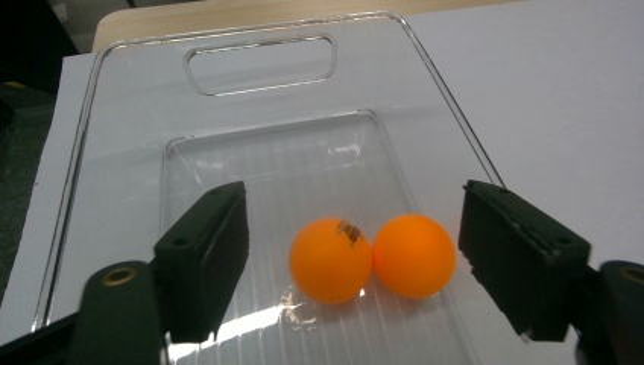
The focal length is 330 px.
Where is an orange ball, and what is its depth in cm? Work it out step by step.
Pixel: (330, 254)
Edge pixels: (330, 218), (330, 303)
Size in pixels = 303 − 218 = 85 px
Real size ≈ 3.9 cm
Distance from the camera = focal length × real size ÷ size in pixels = 330 × 3.9 ÷ 85 = 15.1 cm
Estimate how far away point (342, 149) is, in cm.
23.0
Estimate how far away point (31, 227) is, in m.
0.202
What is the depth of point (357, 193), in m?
0.212
